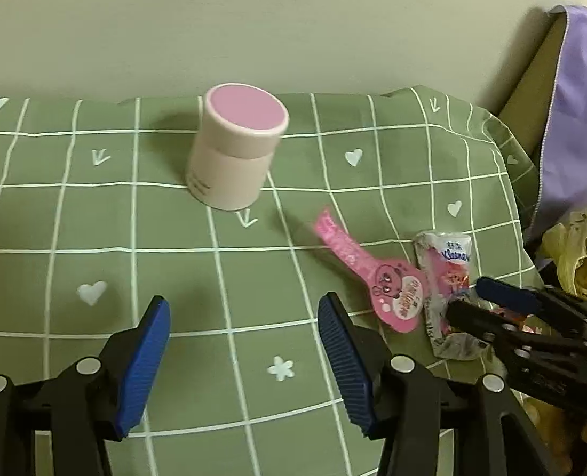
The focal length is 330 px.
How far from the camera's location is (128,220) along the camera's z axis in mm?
173

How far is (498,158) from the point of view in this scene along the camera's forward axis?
28.9 centimetres

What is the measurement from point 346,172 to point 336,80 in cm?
8.7

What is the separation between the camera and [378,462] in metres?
0.151

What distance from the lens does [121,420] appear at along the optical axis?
0.198 ft

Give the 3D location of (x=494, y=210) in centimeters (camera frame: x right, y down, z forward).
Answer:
(19.7, -2.4, 27.5)

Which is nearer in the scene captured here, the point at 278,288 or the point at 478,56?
the point at 278,288

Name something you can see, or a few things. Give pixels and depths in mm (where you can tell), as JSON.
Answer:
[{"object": "pink spoon-shaped wrapper", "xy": [386, 278], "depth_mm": 201}, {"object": "pink lidded cylinder", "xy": [235, 153], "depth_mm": 167}, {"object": "white-and-pink snack pouch", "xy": [444, 278], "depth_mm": 228}, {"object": "green checked cloth", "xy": [32, 257], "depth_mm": 136}, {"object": "yellow-green trash bag", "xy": [577, 251]}]

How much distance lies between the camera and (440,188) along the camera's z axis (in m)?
0.268

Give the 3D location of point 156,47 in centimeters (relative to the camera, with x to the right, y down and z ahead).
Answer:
(-9.4, -13.7, 19.1)

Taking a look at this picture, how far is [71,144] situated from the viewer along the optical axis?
180mm

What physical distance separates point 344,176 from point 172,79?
0.512ft

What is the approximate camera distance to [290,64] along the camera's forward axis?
24.1 cm

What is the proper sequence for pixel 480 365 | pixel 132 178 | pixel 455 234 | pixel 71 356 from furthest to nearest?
1. pixel 455 234
2. pixel 480 365
3. pixel 132 178
4. pixel 71 356

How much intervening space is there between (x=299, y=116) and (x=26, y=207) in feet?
0.700

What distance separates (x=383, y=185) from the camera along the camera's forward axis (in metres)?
0.265

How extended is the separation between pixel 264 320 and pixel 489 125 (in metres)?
0.340
